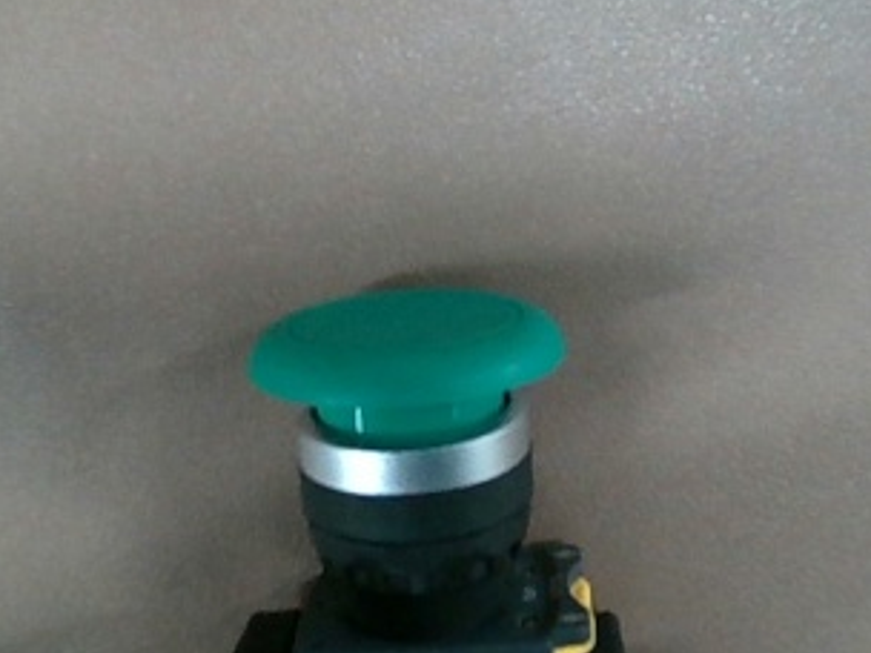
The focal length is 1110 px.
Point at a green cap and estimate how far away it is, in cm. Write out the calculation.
Position in the image: (399, 370)
Endpoints: (250, 369), (554, 369)
Span in the image = 554 - 250 = 304 px
Real span ~ 3.7 cm
Distance = focal length * real span / span in the image = 1110 * 3.7 / 304 = 13.5 cm
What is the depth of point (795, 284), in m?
0.16
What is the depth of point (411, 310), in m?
0.14
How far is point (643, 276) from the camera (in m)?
0.16
